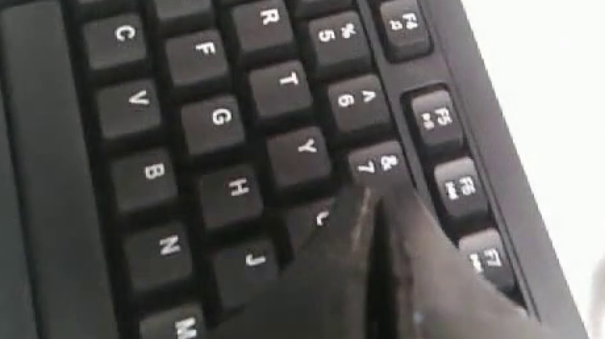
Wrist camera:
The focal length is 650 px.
Input: Which horizontal and vertical shift centers the end effector on the keyboard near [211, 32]?
A: 4 centimetres to the right / 3 centimetres down
B: 4 centimetres to the right / 3 centimetres up
C: 4 centimetres to the left / 3 centimetres up
D: 4 centimetres to the left / 3 centimetres down
Output: C
Input: how far ahead along the gripper direction is the keyboard
A: 4 centimetres
B: 7 centimetres
Output: B
